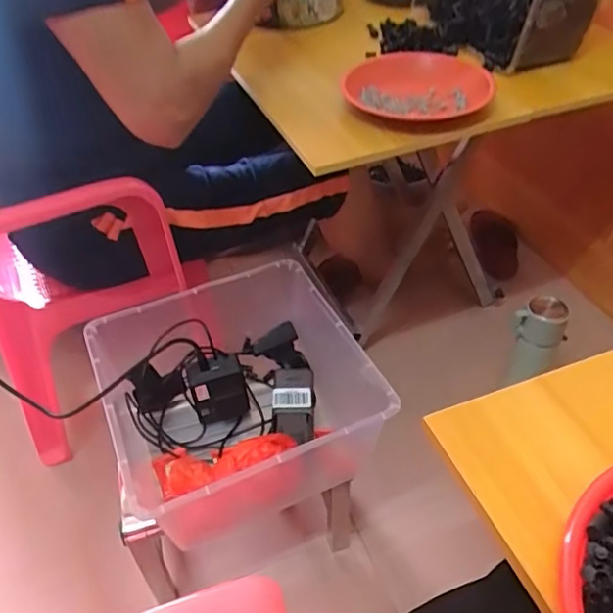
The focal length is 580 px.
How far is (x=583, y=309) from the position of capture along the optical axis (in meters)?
1.325

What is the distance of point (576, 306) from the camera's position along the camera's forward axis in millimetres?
1326

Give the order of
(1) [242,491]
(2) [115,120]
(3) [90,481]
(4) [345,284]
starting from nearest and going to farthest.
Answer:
(1) [242,491], (2) [115,120], (3) [90,481], (4) [345,284]

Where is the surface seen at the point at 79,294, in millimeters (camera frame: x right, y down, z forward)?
(-325, -18, 829)

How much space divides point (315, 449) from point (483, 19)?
0.753 metres

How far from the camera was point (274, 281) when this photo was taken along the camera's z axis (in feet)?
2.733

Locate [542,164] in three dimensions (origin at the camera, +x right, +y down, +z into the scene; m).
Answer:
(0.530, -0.321, 1.304)

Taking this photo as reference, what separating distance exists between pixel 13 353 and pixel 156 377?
10.68 inches

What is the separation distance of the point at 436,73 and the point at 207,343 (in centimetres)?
50.1

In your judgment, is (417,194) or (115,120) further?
(417,194)

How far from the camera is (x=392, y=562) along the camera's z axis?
906 mm

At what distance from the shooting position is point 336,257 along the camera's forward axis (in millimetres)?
1401

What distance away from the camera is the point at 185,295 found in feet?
2.617

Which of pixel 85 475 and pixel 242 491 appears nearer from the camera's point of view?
pixel 242 491

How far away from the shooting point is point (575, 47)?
87.7 centimetres

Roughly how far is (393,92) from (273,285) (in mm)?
324

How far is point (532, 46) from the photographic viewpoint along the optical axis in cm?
83.0

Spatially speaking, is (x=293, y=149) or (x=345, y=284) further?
(x=345, y=284)

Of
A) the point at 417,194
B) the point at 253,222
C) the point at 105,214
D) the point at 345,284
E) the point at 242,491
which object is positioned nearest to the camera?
the point at 242,491

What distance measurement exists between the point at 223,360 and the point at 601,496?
1.676 ft

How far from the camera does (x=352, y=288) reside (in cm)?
148.1

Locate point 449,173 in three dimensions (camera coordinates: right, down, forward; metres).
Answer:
(0.250, -0.231, 1.008)

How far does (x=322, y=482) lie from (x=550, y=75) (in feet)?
2.155
